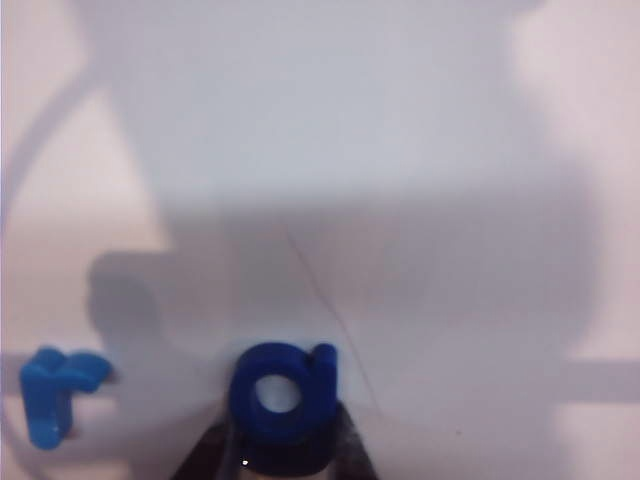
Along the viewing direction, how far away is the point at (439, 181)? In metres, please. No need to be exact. 0.08 metres
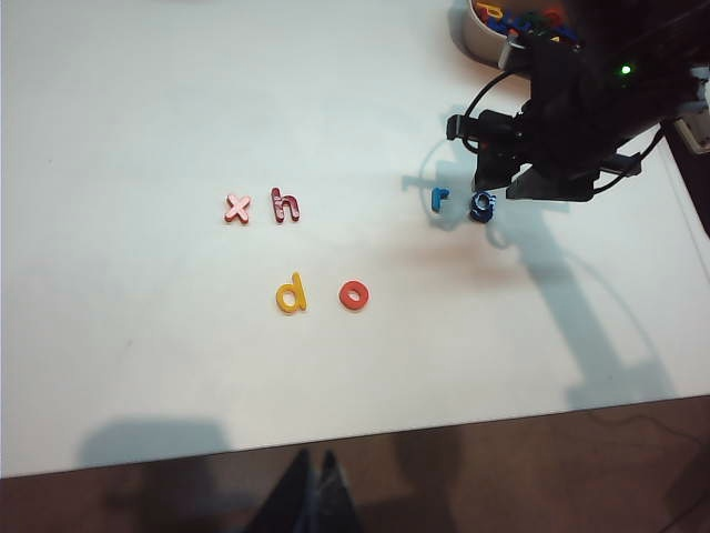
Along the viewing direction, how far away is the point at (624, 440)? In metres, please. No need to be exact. 1.32 metres
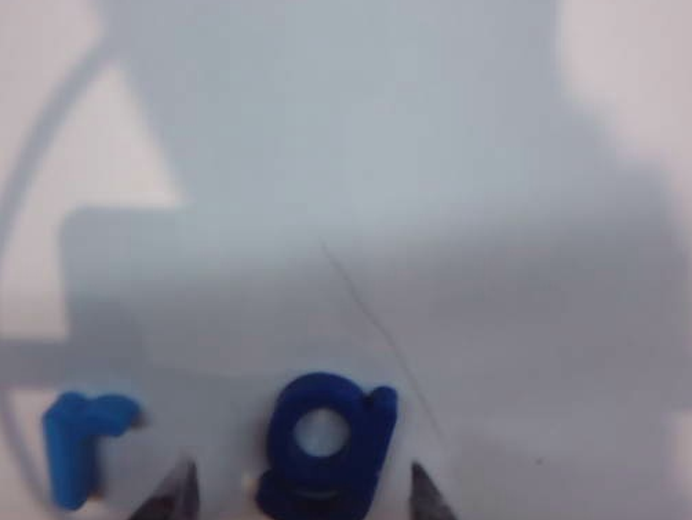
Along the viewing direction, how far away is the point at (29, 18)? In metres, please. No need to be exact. 0.11 metres
